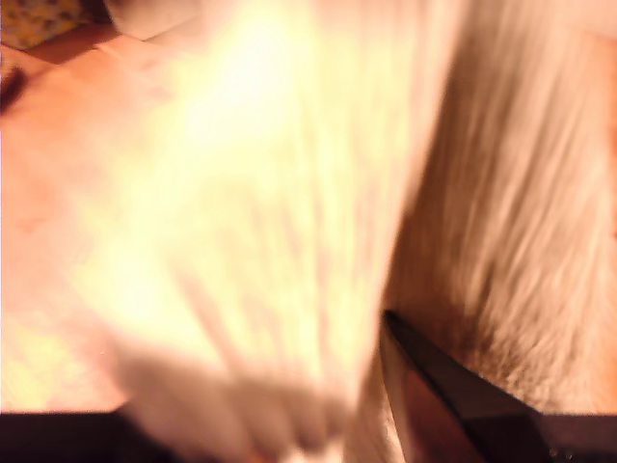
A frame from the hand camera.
**The spot at <423, 426> and the spot at <116, 362>: how much farther off is the second one (millimetres)? Digits only.**
163

**Ranking the spot at <113, 231> and the spot at <49, 391> by distance from the camera, which comes out farther?**
spot at <113, 231>

**Is the spot at <74, 195> farther from the camera than the spot at <403, 335>? Yes or no?**
yes

